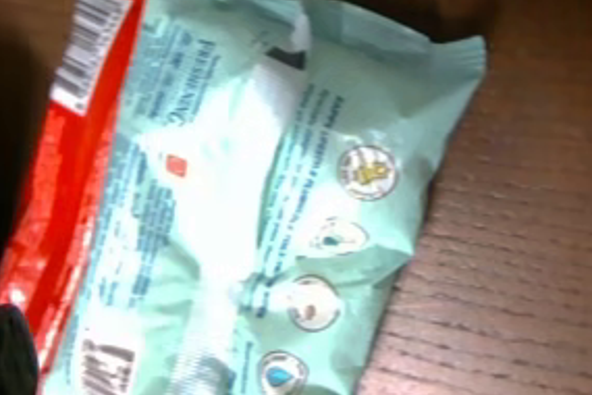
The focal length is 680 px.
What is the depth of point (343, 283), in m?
0.152
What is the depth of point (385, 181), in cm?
14.4
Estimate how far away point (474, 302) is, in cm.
16.3
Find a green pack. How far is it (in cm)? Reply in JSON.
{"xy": [293, 100], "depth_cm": 14.3}
